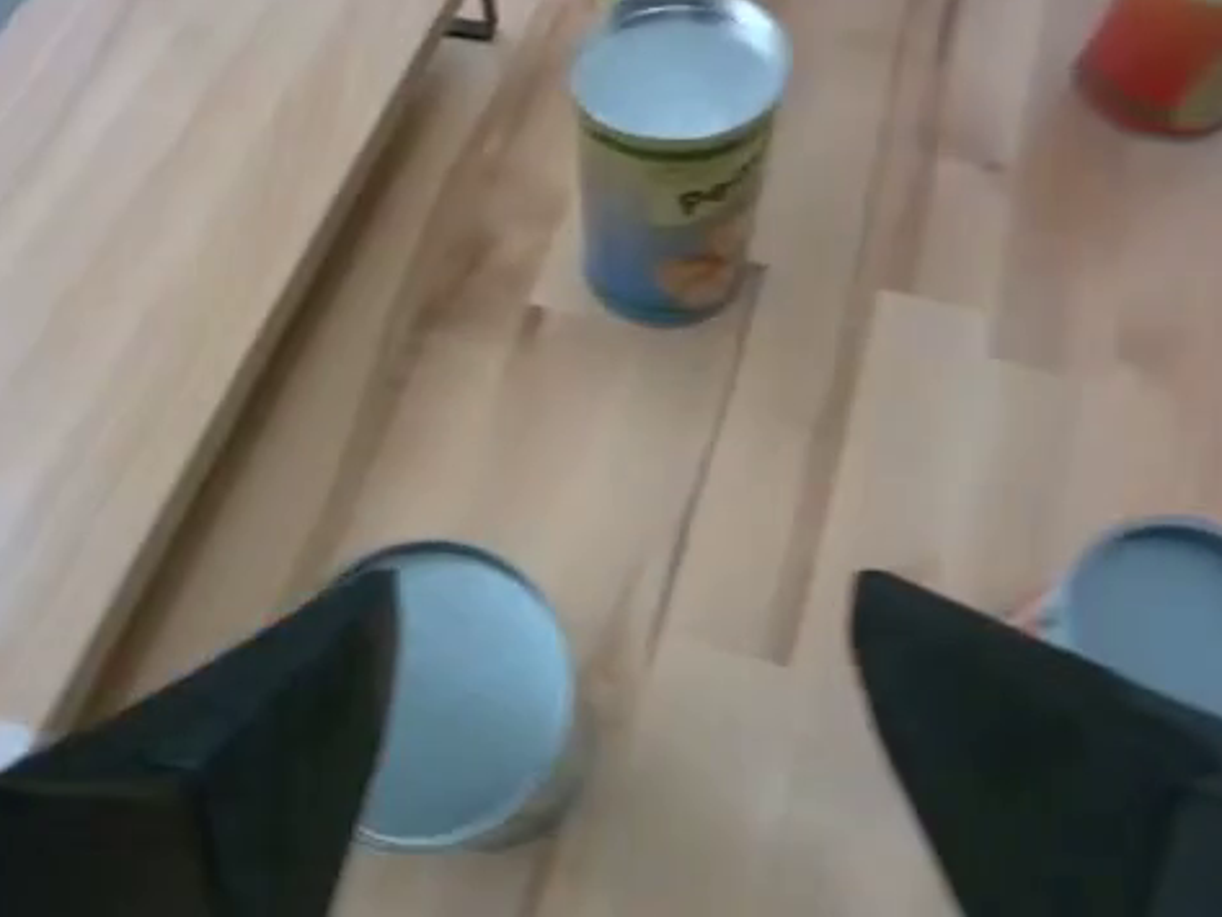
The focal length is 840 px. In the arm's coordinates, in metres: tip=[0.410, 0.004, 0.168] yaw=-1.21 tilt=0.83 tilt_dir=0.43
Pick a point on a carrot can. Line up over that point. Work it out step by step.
Carrot can: pixel (1179, 621)
Spot straight below the gripper: (628, 775)
Offset right in the image ≈ 0.150 m
Offset up in the image ≈ 0.030 m
Image right, in the arm's axes = (cos(yaw), sin(yaw)) = (cos(-1.21), sin(-1.21)) = (0.353, -0.936)
Image up, in the arm's axes = (-sin(yaw), cos(yaw)) = (0.936, 0.353)
Move = offset right × image right + offset up × image up = 0.150 × (0.353, -0.936) + 0.030 × (0.936, 0.353) = (0.081, -0.130) m
New position = tip + move = (0.410, 0.004) + (0.081, -0.130) = (0.491, -0.126) m
Distance to move = √(0.081² + (-0.130)²) = 0.153 m
Lined up before moving (within 0.02 m)? 0.153 ≥ 0.02, so no
